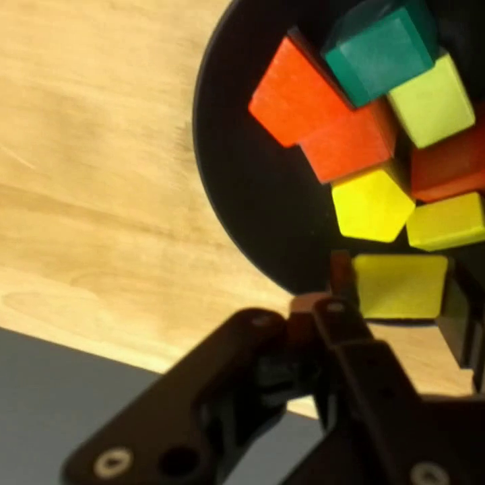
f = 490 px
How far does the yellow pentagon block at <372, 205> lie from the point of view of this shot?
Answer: 23.4 cm
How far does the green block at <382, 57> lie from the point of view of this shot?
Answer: 19.3 cm
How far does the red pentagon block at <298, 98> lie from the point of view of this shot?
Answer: 20.5 cm
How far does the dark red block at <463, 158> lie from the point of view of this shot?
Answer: 21.8 cm
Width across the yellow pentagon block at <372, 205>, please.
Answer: 3.7 cm
